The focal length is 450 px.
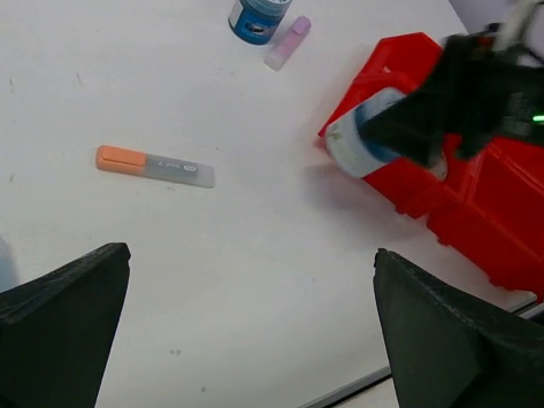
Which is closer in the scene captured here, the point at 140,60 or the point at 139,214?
the point at 139,214

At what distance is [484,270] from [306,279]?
10.53 inches

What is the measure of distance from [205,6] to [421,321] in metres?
0.58

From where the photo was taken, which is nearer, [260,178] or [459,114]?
[459,114]

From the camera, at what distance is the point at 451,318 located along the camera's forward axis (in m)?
0.09

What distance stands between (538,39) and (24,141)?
0.84m

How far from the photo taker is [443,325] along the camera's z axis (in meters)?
0.09

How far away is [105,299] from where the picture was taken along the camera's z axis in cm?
12.9

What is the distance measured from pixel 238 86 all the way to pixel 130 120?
0.15 metres

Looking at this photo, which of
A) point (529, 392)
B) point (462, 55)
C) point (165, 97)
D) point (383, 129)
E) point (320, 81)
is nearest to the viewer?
point (529, 392)

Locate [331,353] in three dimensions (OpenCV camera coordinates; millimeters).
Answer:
(60, 150, 454)

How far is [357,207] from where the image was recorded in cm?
55.2

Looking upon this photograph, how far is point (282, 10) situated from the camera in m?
0.57

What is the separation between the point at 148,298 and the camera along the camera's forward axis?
1.317ft

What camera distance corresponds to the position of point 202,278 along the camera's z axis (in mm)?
431

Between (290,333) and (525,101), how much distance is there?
28.5cm

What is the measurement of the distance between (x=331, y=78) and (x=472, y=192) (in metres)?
0.25

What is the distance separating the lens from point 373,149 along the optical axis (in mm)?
420

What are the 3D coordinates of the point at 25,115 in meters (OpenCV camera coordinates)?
(-0.235, -0.085, 0.426)

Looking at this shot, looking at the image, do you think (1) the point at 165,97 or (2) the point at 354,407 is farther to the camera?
(1) the point at 165,97

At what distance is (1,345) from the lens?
7.9 cm

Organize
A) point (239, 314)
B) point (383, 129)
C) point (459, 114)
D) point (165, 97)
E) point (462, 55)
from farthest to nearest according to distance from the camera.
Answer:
point (165, 97)
point (239, 314)
point (383, 129)
point (459, 114)
point (462, 55)

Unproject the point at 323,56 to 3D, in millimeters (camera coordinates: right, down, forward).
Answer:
(74, -212, 650)
